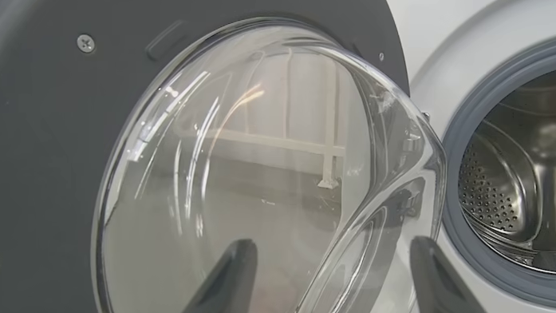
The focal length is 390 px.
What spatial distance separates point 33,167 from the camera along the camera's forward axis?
0.16 m

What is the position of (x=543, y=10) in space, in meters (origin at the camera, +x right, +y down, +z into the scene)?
(0.287, -0.160, 0.405)

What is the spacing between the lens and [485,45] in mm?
445

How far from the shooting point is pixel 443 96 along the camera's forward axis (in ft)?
1.59

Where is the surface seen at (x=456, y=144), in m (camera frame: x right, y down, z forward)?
(0.229, -0.016, 0.478)

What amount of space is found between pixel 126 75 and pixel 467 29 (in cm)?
40.9

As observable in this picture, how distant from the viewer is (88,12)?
6.41 inches

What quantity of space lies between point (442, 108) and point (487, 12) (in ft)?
0.39

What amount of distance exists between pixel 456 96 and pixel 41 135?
1.469ft

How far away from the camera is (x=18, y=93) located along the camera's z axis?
0.15 meters

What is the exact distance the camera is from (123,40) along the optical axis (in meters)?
0.17

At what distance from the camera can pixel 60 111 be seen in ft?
0.54

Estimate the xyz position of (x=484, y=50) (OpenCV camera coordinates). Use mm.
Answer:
(242, -125, 446)

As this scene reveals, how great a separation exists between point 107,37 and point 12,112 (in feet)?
0.14

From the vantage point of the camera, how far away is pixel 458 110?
1.577ft

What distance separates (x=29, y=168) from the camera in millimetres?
160
